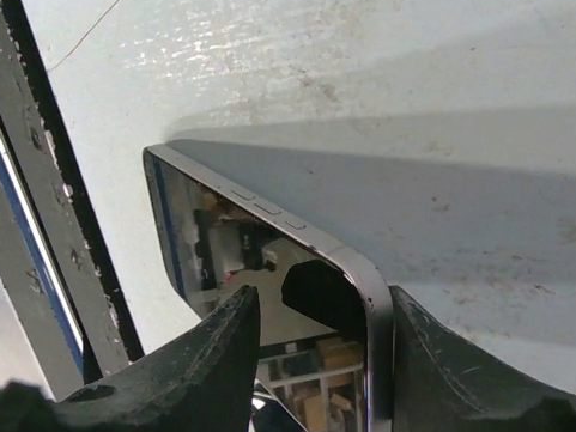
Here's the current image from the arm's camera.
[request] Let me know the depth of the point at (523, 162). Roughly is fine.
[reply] From the lens, the point at (523, 162) is about 138 mm away.
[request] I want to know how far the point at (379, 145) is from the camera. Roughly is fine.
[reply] The range from the camera to the point at (379, 145) is 163 mm.
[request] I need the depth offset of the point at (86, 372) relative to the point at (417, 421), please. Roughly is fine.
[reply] Depth-wise, the point at (86, 372) exceeds the point at (417, 421) by 261 mm.
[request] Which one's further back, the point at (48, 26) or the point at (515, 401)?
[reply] Of the point at (48, 26) and the point at (515, 401), the one sitting further away is the point at (48, 26).
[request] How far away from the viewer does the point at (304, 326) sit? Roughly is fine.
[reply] Judging by eye, the point at (304, 326) is 158 mm from the camera.
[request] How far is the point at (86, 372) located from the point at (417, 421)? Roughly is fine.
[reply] Straight-line distance, the point at (86, 372) to the point at (417, 421): 315 mm.
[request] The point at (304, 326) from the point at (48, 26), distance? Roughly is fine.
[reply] The real-world distance between the point at (304, 326) and the point at (48, 26) is approximately 180 mm.
